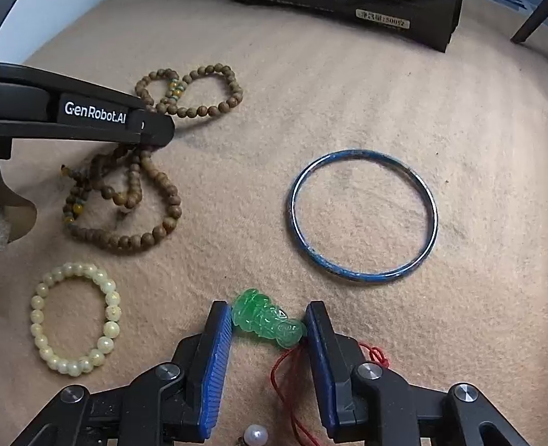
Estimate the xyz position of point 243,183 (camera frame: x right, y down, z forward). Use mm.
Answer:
(-15, -20, 159)

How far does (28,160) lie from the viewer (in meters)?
0.194

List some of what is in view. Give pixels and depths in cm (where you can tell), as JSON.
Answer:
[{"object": "blue bangle", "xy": [362, 215]}, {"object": "green carved pendant", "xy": [270, 319], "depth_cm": 12.1}, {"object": "cream bead bracelet", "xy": [76, 319]}, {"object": "loose pearl", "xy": [255, 435], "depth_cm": 9.7}]

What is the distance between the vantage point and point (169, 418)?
2.47 inches

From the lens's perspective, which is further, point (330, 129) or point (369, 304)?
point (330, 129)

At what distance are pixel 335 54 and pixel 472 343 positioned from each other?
20.4 centimetres

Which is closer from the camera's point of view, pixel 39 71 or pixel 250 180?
pixel 39 71

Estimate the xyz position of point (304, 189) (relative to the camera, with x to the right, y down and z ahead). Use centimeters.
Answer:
(1.5, -1.6, 15.3)

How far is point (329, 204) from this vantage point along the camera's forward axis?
0.485ft

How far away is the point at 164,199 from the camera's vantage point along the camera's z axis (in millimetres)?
159

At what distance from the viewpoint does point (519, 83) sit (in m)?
0.190

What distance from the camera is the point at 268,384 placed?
111 mm

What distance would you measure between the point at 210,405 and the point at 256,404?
4.3 centimetres

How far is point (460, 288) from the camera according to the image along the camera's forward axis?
0.121 metres

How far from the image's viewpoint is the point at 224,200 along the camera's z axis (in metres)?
0.155

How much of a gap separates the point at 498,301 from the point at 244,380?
11.4cm

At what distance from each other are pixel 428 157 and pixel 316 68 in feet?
0.325

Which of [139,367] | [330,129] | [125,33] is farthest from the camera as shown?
[125,33]
